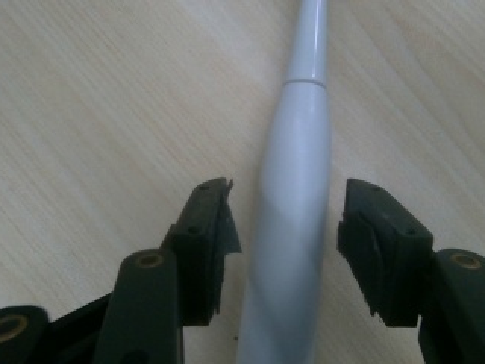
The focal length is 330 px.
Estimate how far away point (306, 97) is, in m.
0.118
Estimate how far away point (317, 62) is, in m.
0.123
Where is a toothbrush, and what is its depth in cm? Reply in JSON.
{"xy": [284, 275], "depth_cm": 10.3}
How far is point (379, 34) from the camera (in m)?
0.136
